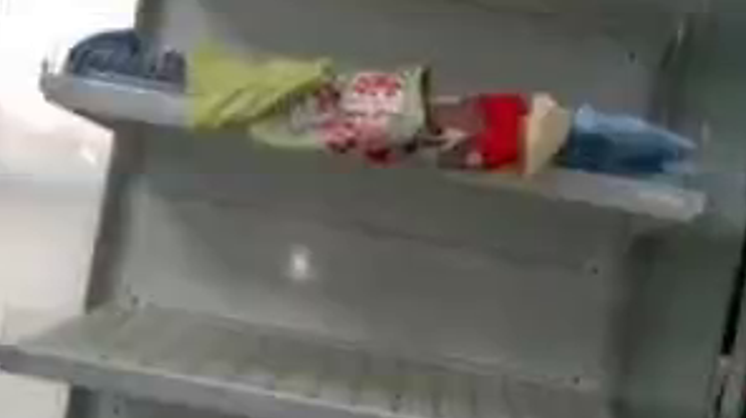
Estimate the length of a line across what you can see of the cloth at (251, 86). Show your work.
Physical size ≈ 17.1 cm
Endpoints: (190, 86), (321, 86)
Apparent size = 321 − 190 = 131 px
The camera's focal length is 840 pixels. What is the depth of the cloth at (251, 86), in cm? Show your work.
Distance = focal length × physical size ÷ apparent size = 840 × 17.1 ÷ 131 = 109.6 cm
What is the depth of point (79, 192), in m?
1.32
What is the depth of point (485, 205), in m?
1.44
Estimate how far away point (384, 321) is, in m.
1.46
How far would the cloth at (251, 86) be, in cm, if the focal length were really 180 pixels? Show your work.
Distance = focal length × physical size ÷ apparent size = 180 × 17.1 ÷ 131 = 23.5 cm
